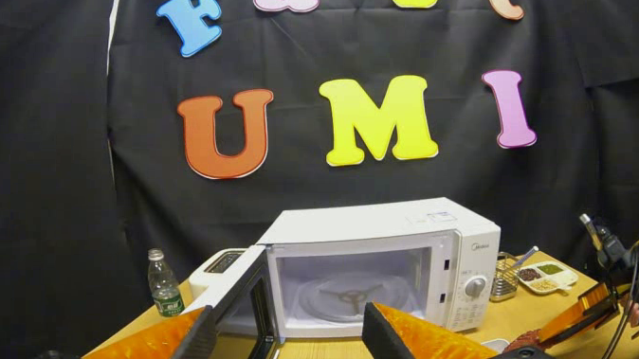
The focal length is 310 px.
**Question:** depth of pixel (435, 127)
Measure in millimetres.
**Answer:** 860

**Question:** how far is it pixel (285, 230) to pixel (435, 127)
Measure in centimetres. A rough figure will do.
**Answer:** 60

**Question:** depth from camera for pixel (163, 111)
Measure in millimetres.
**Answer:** 861

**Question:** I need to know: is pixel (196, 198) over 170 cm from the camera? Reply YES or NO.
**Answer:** NO

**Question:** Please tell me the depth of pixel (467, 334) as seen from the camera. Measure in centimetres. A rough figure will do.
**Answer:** 44

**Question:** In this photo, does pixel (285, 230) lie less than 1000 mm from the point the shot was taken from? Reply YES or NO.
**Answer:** YES

